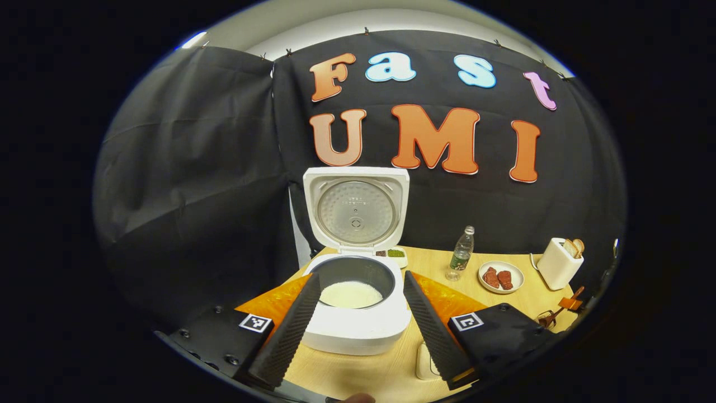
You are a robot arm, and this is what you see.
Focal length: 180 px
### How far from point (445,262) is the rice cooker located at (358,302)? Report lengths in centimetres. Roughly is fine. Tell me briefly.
Just about 39cm.

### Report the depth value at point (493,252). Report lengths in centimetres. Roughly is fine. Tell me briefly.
Depth: 62cm.

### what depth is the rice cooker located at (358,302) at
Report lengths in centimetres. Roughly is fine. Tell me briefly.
It's 41cm away.

